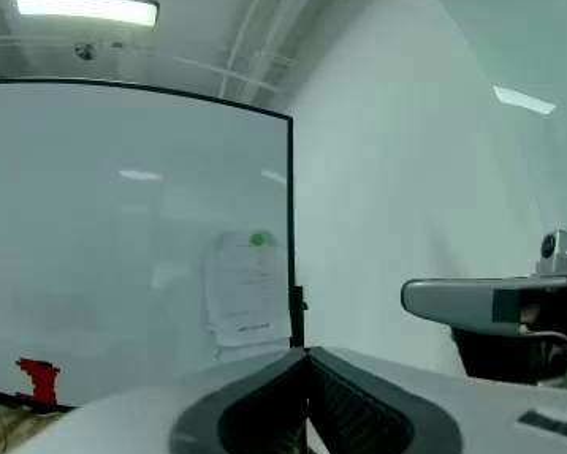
What's the distance from my viewpoint to the spot at pixel column 227, row 291 (centimetres)? Tell me briefly.
I'd estimate 58.4 cm.
Kindly provide the distance between the spot at pixel column 357, row 181 and the spot at pixel column 414, row 181. (Unit: centimetres) Tell me briefly.
Straight line: 34.0 cm.
How far apart are the spot at pixel column 227, row 291 and the spot at pixel column 260, row 103 in real space, point to point (centimetres)? Tell me briefly.
273.1 cm
In terms of depth, which comes first from the camera: the spot at pixel column 414, row 181 or the spot at pixel column 213, row 348? Tell me briefly.
Pretty sure it's the spot at pixel column 213, row 348.
